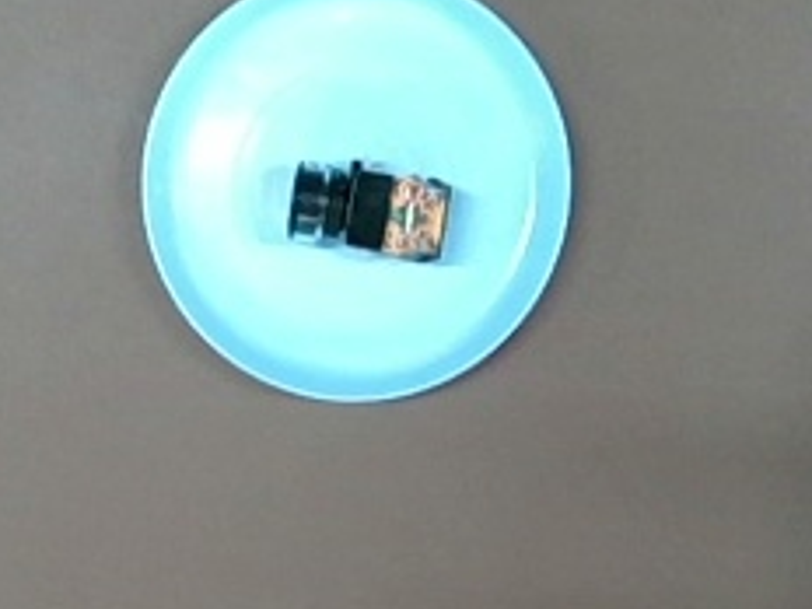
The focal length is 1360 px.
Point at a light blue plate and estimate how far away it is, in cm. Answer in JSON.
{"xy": [341, 64], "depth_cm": 58.7}
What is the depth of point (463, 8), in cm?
57.4
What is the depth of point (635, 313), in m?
0.609
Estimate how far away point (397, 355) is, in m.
0.610
